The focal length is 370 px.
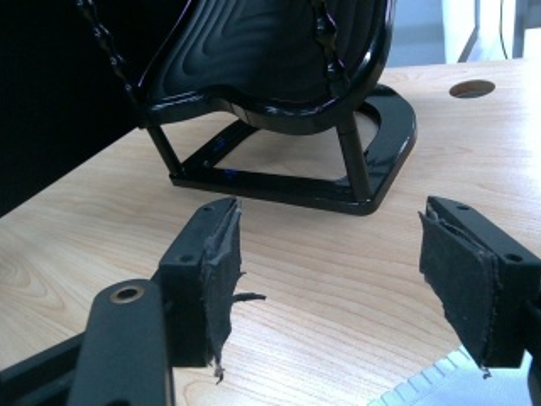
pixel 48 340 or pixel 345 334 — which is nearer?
pixel 345 334

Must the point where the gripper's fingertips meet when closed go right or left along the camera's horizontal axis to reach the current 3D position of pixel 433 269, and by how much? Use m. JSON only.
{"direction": "right", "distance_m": 0.025}

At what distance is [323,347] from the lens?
0.227m

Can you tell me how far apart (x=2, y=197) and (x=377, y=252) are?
0.744 metres

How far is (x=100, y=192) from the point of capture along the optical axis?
520 millimetres

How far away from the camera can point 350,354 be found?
218mm

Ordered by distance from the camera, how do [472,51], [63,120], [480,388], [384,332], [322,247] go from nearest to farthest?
[480,388]
[384,332]
[322,247]
[63,120]
[472,51]

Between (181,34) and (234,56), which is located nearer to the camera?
(234,56)

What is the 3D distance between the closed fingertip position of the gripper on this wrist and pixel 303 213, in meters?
0.226

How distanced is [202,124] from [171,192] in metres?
0.183

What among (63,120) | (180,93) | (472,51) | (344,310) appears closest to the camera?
(344,310)

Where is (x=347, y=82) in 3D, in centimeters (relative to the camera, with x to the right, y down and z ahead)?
(5.3, -8.3, 24.8)

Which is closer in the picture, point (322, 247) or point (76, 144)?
point (322, 247)

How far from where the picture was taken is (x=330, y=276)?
26.9cm

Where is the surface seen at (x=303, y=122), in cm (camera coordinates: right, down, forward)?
(2.4, -5.8, 26.3)

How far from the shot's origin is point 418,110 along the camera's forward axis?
1.357 feet

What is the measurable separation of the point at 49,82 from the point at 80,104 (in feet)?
0.217

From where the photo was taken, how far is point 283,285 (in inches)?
10.95

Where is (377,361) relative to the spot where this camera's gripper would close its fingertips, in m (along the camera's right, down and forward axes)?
(0.045, 0.086, 0.098)

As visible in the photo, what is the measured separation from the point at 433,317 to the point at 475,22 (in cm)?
241.5

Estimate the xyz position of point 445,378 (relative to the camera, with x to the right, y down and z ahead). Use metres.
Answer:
(0.050, 0.050, 0.101)

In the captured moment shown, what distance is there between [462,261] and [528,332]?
0.018 metres

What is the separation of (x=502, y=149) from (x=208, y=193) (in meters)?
0.300

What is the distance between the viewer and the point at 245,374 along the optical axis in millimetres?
231

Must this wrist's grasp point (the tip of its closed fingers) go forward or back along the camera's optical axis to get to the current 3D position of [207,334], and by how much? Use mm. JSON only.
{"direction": "back", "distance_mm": 36}

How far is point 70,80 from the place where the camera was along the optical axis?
797 millimetres

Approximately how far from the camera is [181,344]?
76mm
